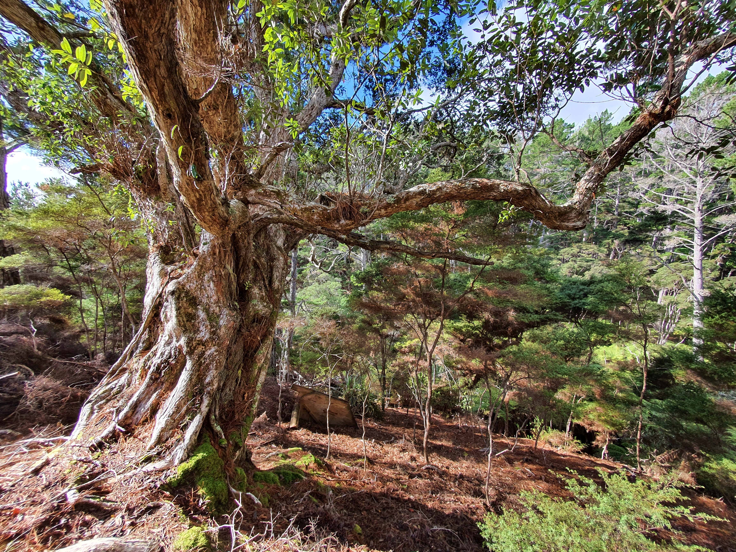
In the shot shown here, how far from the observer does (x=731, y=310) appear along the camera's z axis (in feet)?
20.5

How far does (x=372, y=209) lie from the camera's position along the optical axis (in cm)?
269

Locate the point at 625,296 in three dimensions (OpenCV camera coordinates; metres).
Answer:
(7.41, 0.59, 7.97)

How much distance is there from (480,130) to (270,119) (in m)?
3.07

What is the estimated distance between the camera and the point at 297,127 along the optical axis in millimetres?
2928

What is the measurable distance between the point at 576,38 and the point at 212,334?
14.6ft

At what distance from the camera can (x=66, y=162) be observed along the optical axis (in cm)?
370

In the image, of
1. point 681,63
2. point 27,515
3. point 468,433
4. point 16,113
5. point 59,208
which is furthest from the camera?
point 468,433

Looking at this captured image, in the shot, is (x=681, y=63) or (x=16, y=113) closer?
(x=681, y=63)

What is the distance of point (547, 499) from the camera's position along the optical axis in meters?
3.08

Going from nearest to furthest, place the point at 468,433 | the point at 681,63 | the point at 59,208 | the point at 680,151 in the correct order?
the point at 681,63
the point at 59,208
the point at 468,433
the point at 680,151

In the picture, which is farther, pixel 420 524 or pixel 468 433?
pixel 468 433

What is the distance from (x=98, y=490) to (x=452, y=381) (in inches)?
420

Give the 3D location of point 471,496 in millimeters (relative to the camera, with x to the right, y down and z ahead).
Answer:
(1741, 3701, 4648)

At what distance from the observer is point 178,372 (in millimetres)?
2615

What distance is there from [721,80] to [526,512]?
683cm

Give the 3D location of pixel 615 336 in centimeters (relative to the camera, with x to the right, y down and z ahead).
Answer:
(783, 192, 876)

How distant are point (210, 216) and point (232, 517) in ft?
7.67

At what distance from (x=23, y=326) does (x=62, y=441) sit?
4.85m

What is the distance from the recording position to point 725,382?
627cm

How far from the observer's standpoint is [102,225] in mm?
5457

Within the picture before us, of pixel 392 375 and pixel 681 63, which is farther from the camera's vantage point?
pixel 392 375

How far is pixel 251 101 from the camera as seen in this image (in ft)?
9.11
